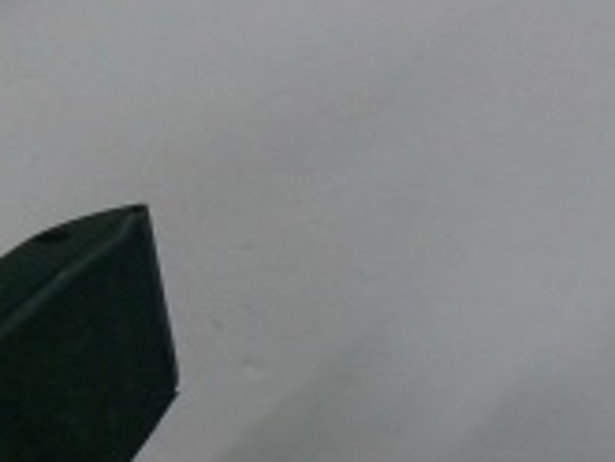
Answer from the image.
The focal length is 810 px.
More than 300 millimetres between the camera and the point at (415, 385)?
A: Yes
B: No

B

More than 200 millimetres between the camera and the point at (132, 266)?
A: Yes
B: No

B

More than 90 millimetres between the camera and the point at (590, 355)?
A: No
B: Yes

B

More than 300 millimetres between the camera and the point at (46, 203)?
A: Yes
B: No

B

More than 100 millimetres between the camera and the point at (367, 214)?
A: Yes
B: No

A

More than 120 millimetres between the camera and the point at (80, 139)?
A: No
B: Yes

B

